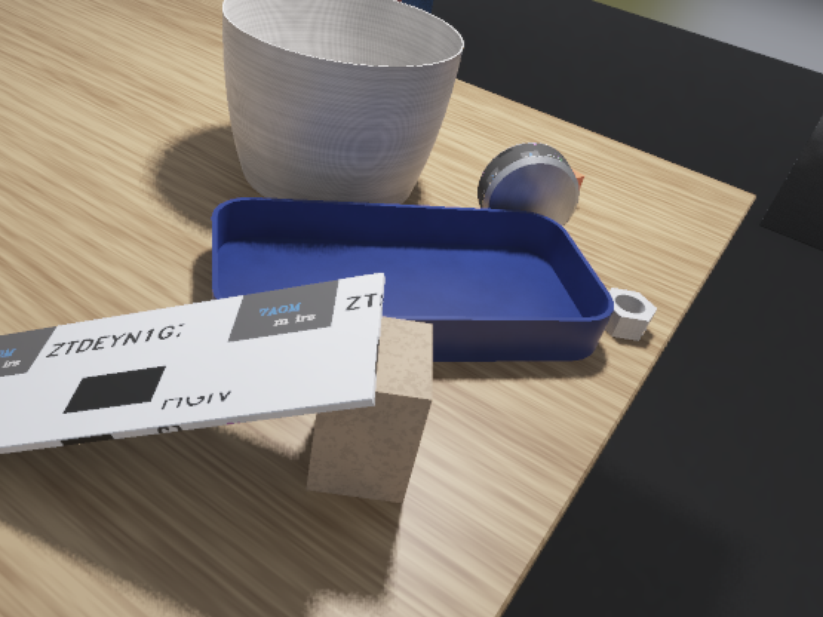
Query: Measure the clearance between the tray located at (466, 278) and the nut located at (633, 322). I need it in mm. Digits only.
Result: 9
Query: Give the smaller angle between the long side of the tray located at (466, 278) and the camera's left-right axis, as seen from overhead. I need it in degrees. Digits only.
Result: 12
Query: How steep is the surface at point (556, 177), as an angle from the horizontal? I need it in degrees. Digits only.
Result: 89
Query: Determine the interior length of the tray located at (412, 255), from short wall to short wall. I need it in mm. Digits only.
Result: 283
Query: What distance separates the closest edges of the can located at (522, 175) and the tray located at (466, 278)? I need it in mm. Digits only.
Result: 5
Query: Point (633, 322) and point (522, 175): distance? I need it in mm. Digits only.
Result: 155
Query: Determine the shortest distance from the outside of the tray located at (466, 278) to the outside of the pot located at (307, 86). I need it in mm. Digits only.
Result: 28
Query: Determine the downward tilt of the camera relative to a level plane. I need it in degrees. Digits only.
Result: 36
